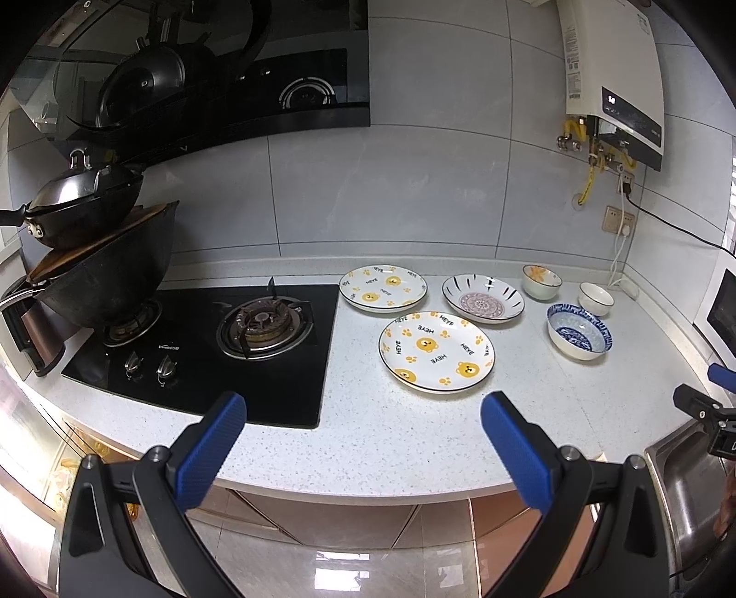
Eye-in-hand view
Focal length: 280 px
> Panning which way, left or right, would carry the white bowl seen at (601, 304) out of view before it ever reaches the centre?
left
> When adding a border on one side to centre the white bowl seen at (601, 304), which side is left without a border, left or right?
left
